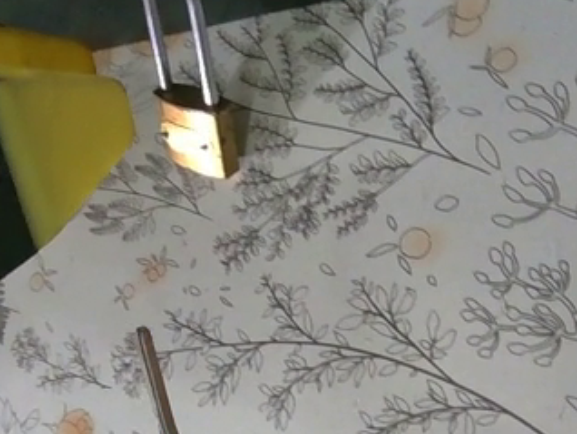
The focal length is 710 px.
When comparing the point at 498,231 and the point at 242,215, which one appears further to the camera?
the point at 242,215

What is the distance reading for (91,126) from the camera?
0.488 ft

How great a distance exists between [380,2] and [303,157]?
0.052 meters

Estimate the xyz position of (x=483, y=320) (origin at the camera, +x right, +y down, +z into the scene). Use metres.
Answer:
(0.050, 0.027, 0.193)

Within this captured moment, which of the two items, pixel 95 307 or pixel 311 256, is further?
pixel 95 307

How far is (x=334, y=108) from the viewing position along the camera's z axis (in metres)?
0.229

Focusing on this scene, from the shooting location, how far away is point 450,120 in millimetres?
209

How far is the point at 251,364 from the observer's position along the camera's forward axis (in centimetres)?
22.4

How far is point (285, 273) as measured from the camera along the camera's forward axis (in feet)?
0.739

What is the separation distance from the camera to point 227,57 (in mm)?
256

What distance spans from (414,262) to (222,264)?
0.217ft

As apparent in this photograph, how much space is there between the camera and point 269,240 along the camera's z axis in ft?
0.757

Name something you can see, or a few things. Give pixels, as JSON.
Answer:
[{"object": "key", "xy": [166, 422]}]

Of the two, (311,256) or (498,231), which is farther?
(311,256)

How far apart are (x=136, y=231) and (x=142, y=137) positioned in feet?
0.121

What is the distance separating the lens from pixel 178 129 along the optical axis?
0.232 meters

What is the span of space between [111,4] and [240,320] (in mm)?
120

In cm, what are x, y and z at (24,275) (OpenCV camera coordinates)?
(-11.2, 2.4, 28.8)
